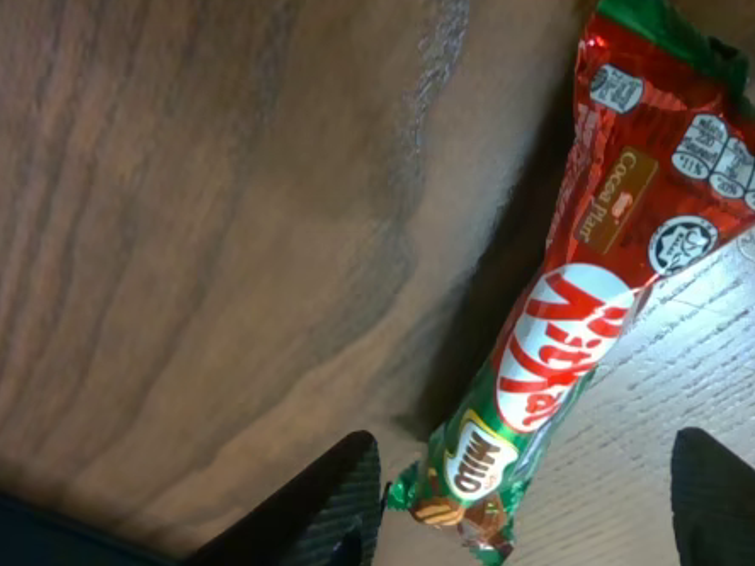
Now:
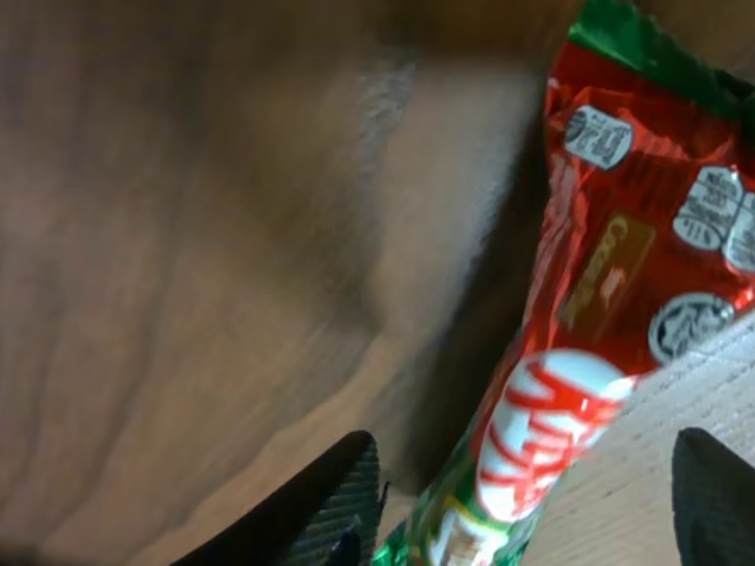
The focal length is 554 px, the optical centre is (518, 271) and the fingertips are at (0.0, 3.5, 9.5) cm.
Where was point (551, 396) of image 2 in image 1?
[567, 303]
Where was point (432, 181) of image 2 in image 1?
[472, 135]
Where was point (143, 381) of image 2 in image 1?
[194, 314]
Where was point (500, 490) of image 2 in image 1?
[516, 397]
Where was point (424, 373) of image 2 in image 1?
[447, 316]
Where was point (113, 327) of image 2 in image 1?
[176, 259]
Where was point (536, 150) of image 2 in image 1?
[563, 110]
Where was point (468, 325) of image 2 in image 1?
[490, 272]
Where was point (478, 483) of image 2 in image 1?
[496, 393]
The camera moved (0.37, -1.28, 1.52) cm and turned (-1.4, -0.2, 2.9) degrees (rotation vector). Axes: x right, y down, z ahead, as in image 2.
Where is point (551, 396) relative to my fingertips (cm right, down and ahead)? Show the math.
Same point in image 1: (567, 303)
Lens distortion: small
Corrected for the turn = (567, 303) rotated by (1.4, 0.2, -2.9) degrees = (570, 287)
Disparity in y = 287 - 396 = -109 px
Pixels from centre = 287 - 271 = 16 px
Depth = (focal length * move down - pixels from centre * move ahead) / disparity = (554 * (-1.28) - 16 * 1.52) / (-109) = (-709.12 - 24.32) / (-109) = -733.44 / (-109) = 6.7 cm
Right of the camera = (x - centre x) * depth / focal length = (551 - 518) * 6.7 / 554 = 0.4 cm
Down from the camera = (y - centre y) * depth / focal length = (396 - 271) * 6.7 / 554 = 1.5 cm
Offset = (right, down, depth) - fingertips = (0.4, 1.5, 6.7) - (0.0, 3.5, 9.5) = (0.4, -2.0, -2.8) cm
Would closing now pinch that exact spot? no
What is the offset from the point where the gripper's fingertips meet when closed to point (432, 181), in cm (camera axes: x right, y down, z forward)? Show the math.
Same point in image 1: (472, 135)
Lens distortion: small
Corrected for the turn = (472, 135) rotated by (1.4, 0.2, -2.9) degrees = (466, 123)
Disparity in y = 123 - 181 = -58 px
Pixels from centre = 123 - 271 = -148 px
Depth = (focal length * move down - pixels from centre * move ahead) / disparity = (554 * (-1.28) - (-148) * 1.52) / (-58) = (-709.12 - (-224.96)) / (-58) = -484.16 / (-58) = 8.3 cm
Right of the camera = (x - centre x) * depth / focal length = (432 - 518) * 8.3 / 554 = -1.3 cm
Down from the camera = (y - centre y) * depth / focal length = (181 - 271) * 8.3 / 554 = -1.3 cm
Offset = (right, down, depth) - fingertips = (-1.3, -1.3, 8.3) - (0.0, 3.5, 9.5) = (-1.3, -4.8, -1.2) cm
Would closing now pinch that exact spot? no
